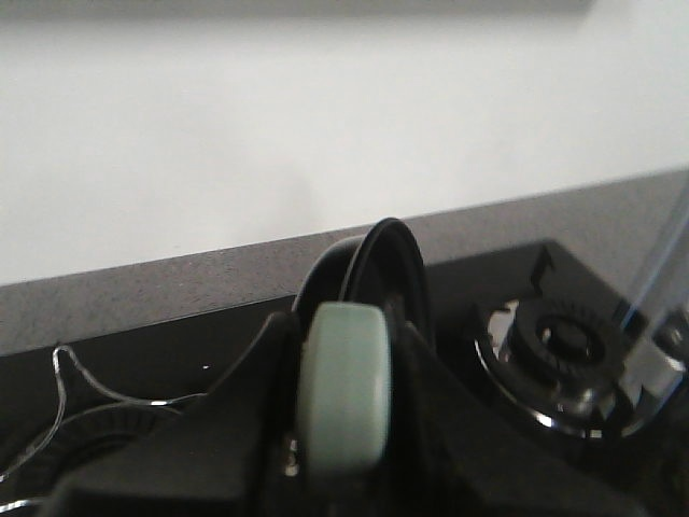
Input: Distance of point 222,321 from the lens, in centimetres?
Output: 54.3 centimetres
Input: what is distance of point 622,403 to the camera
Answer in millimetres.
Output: 503 millimetres
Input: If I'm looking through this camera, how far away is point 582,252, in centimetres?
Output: 75.0 centimetres
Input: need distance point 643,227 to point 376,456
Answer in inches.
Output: 34.5 inches
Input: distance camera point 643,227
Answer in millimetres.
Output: 832 millimetres
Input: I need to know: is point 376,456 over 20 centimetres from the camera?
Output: no
